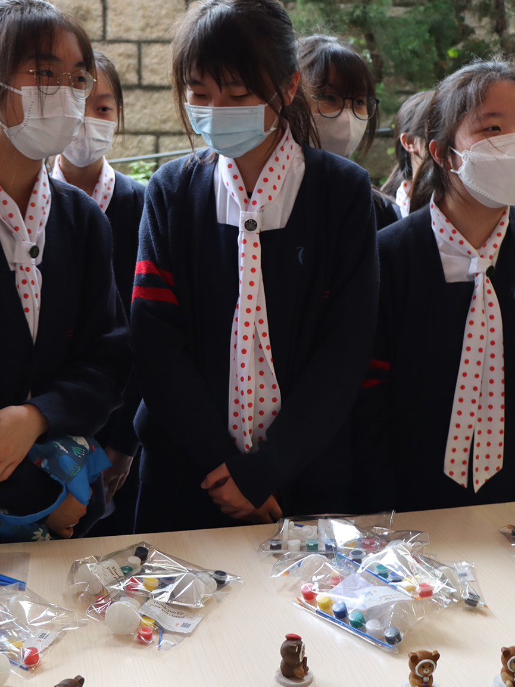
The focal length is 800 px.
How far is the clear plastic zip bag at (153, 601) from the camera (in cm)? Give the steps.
Edge pixels: (71, 565), (208, 614)
Actual size ≈ 22.1 cm
Size in the image = √((208 - 71)² + (614 - 565)²) = 145 px
Distance from the camera = focal length · actual size / size in the image = 800 · 22.1 / 145 = 121.9 cm
